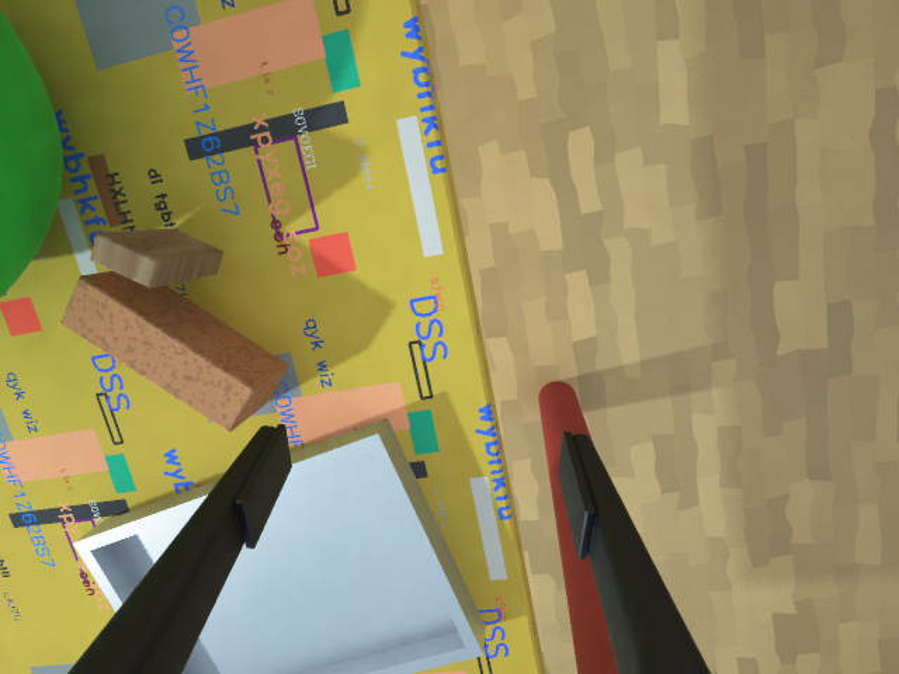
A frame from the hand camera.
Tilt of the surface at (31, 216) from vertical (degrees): 23 deg
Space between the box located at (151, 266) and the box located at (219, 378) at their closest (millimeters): 17 mm
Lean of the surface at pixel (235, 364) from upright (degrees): 0 deg
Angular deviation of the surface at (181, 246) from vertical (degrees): 0 deg
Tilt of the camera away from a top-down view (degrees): 15 deg
